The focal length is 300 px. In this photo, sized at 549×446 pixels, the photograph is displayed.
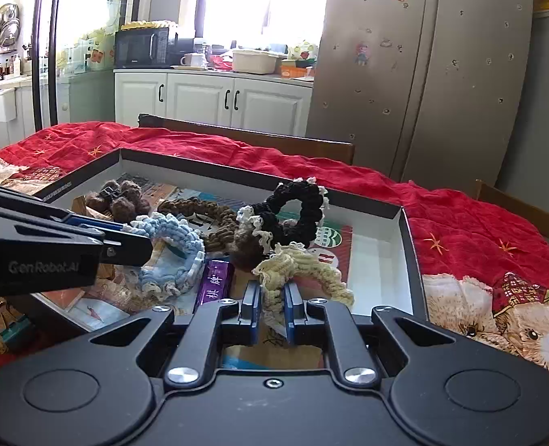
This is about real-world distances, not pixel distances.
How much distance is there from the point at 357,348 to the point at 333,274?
0.09 m

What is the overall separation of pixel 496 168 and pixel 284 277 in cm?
137.6

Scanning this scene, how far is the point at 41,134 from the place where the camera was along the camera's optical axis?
43.8cm

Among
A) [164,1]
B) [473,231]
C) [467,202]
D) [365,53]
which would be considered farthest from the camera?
[164,1]

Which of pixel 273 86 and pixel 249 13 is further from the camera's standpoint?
pixel 249 13

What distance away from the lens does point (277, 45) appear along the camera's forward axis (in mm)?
1674

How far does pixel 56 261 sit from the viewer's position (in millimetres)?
83

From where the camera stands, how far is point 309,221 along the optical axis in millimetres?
201

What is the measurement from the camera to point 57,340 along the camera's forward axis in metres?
0.14

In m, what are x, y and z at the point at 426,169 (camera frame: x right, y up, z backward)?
(0.648, 0.224, -1.161)

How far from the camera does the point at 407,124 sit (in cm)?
110.1

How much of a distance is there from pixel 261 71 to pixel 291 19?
53.2cm

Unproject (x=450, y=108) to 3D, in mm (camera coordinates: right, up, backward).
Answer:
(719, 461, -1015)

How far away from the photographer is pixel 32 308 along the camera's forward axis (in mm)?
127

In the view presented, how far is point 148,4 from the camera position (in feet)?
5.54

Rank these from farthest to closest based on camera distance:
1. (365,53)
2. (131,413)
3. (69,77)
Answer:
(69,77), (365,53), (131,413)

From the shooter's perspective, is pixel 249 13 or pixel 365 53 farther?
pixel 249 13

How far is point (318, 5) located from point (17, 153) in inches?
75.85

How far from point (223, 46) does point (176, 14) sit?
0.49m

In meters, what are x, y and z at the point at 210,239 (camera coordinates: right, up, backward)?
(-0.048, -0.013, -0.223)

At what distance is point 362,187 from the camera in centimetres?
38.2

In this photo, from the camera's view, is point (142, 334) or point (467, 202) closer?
point (142, 334)

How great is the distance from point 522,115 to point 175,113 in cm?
190.6
